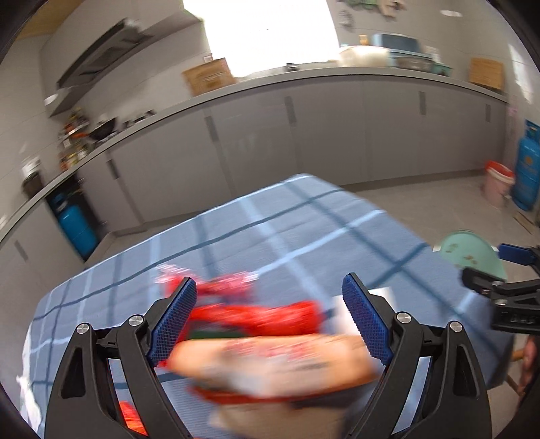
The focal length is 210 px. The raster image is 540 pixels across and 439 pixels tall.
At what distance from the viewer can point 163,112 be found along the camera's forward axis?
0.957 meters

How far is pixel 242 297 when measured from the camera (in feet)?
0.819

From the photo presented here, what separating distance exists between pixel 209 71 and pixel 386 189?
1.479m

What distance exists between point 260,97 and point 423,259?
40.15 inches

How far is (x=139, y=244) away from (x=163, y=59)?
1.682 m

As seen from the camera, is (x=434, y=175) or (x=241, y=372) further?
(x=434, y=175)

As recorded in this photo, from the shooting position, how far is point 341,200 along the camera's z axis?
1.217 feet

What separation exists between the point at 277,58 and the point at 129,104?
1.355 metres

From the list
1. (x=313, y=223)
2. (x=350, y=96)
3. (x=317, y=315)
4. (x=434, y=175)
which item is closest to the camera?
(x=317, y=315)

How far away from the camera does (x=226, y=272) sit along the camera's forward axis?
291 millimetres

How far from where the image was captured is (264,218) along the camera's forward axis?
0.378 metres

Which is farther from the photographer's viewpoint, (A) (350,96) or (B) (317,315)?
(A) (350,96)

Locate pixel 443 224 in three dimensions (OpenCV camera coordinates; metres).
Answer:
(0.966, 0.015, 0.845)

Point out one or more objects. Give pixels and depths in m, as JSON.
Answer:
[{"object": "wrappers", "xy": [263, 324], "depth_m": 0.173}]

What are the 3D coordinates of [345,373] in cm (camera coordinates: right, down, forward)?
(5.4, 10.5, 10.8)

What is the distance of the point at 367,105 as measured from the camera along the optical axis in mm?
913

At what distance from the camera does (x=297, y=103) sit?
3.098 feet

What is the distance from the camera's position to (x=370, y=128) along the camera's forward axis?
3.242 feet
